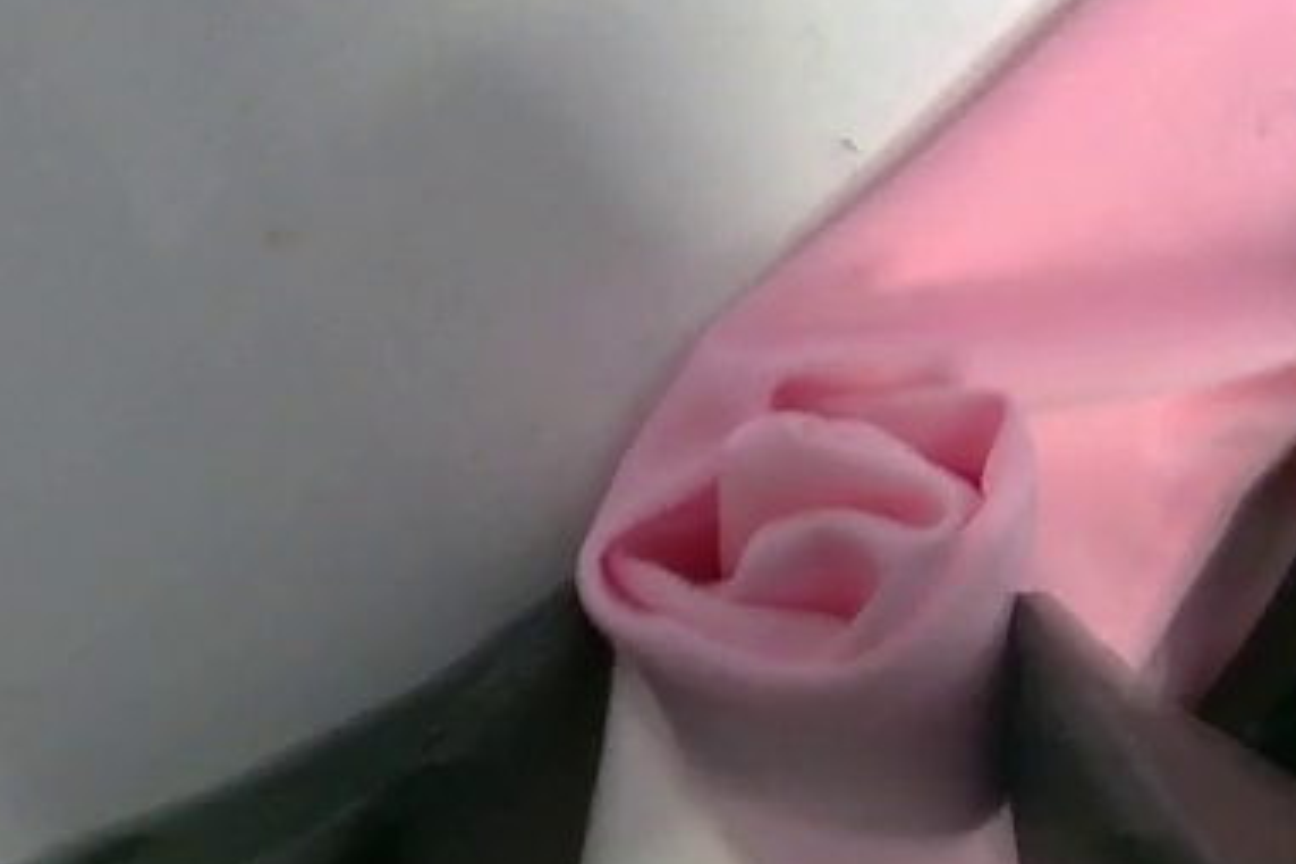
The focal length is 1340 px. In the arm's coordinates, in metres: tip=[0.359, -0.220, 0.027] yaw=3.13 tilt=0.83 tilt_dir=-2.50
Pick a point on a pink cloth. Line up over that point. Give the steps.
Pink cloth: at (1154, 260)
Going straight down, the gripper lands at: (799, 615)
Offset right in the picture ≈ 0.064 m
Offset up in the picture ≈ 0.030 m
Picture right, in the arm's axes = (cos(yaw), sin(yaw)) = (cos(3.13), sin(3.13)) = (-1.000, 0.012)
Picture up, in the arm's axes = (-sin(yaw), cos(yaw)) = (-0.012, -1.000)
Move = offset right · picture right + offset up · picture up = 0.064 · (-1.000, 0.012) + 0.030 · (-0.012, -1.000) = (-0.064, -0.029) m
Goal = tip + move = (0.359, -0.220) + (-0.064, -0.029) = (0.295, -0.249) m
Distance to move = √((-0.064)² + (-0.029)²) = 0.070 m
Already lined up (within 0.02 m)? 0.070 ≥ 0.02, so no
